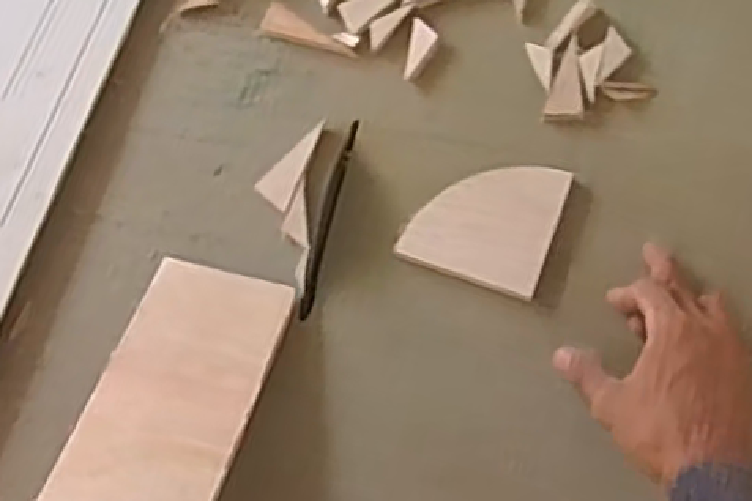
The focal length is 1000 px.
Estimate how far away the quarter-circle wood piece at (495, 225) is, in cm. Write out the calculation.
Edges: (410, 217), (545, 264)
Actual span ≈ 10.1 cm
Apparent span = √((545 − 410)² + (264 − 217)²) = 143 px
Distance from the camera = focal length × actual span ÷ apparent span = 1000 × 10.1 ÷ 143 = 70.6 cm
